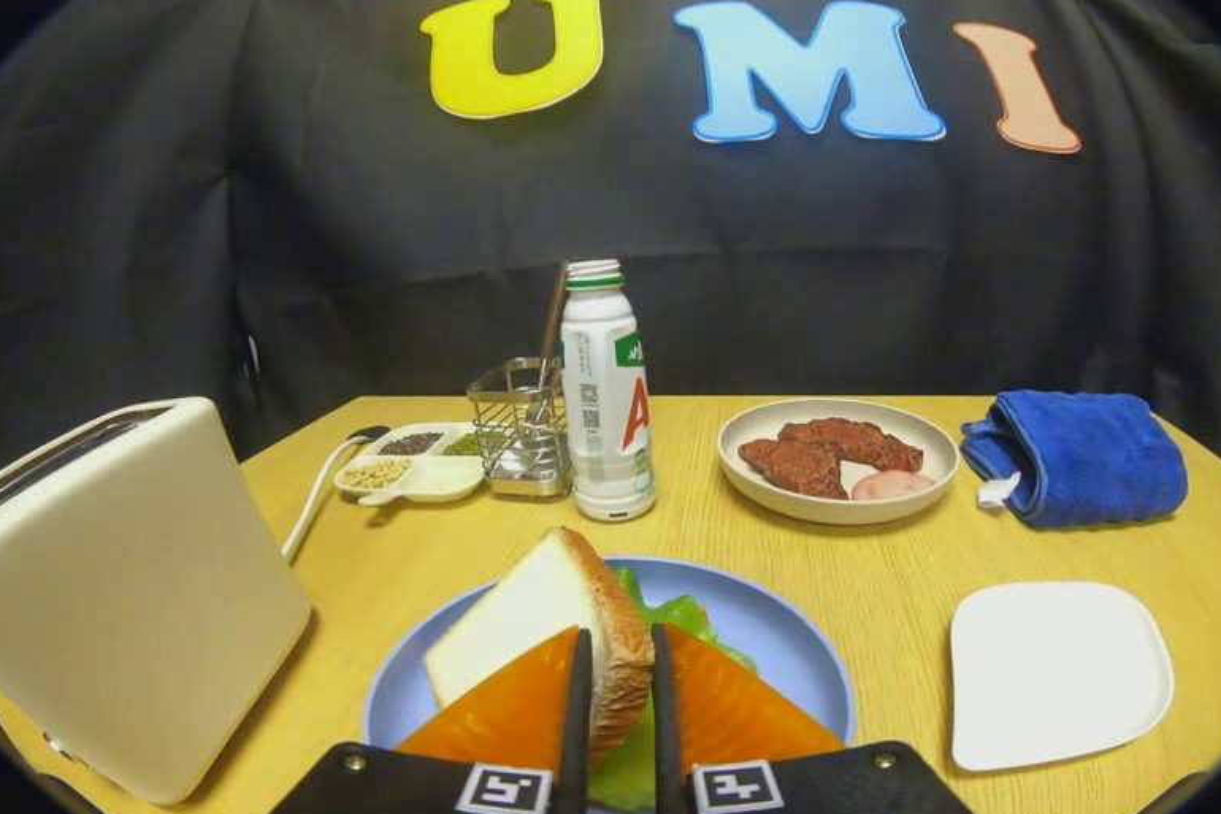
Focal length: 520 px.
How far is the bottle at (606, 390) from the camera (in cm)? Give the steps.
Actual size ≈ 5.6 cm
Endpoints: (564, 394), (648, 387)
Size in the image = sqrt((648 - 564)^2 + (394 - 387)^2) = 84 px
Depth = focal length * actual size / size in the image = 520 * 5.6 / 84 = 34.7 cm
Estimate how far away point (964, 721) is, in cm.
14.9
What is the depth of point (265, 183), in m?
0.665
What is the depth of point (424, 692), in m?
0.194
